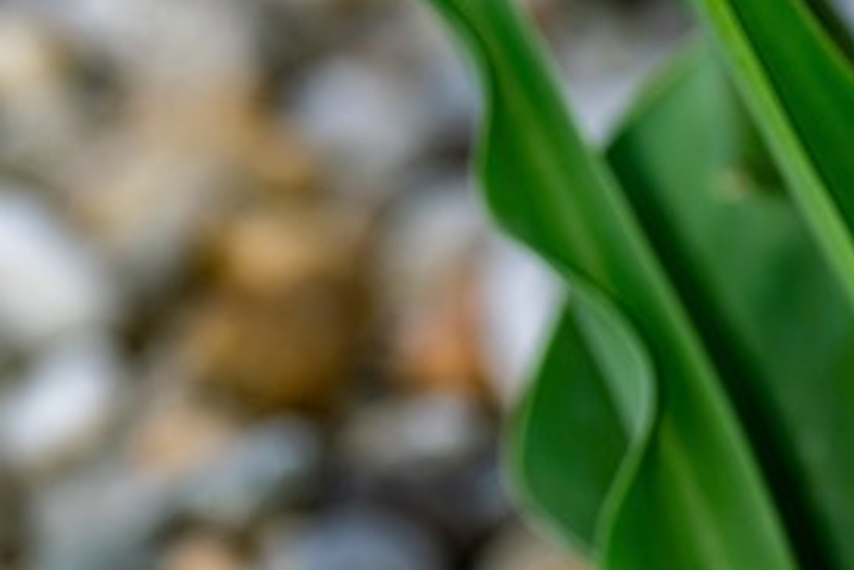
Query: Width of the brown stone located at (285,309) please.
a. 31 millimeters
b. 16 millimeters
Result: a. 31 millimeters
Query: How far does the pebble located at (157,20) sit from the brown stone located at (285,309)?
a. 411 millimeters
b. 194 millimeters
c. 43 millimeters
d. 91 millimeters
Result: d. 91 millimeters
Query: Depth of the pebble located at (157,20) from the viewer?
a. 3409 millimeters
b. 382 millimeters
c. 792 millimeters
d. 1643 millimeters
Result: c. 792 millimeters
